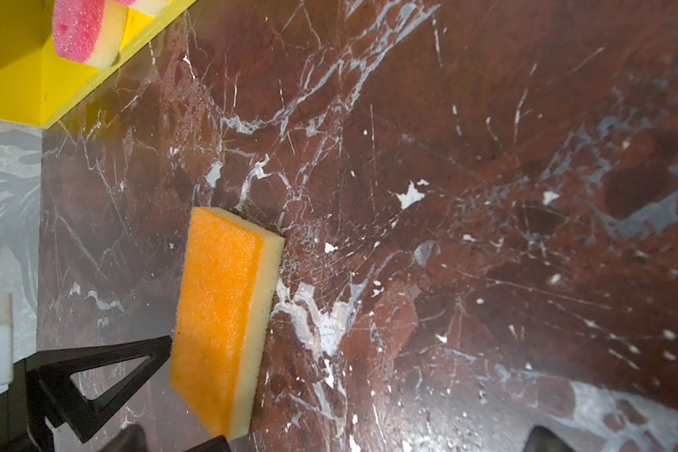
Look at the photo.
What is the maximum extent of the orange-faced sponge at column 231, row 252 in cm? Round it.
12 cm

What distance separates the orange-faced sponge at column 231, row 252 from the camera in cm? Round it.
21 cm

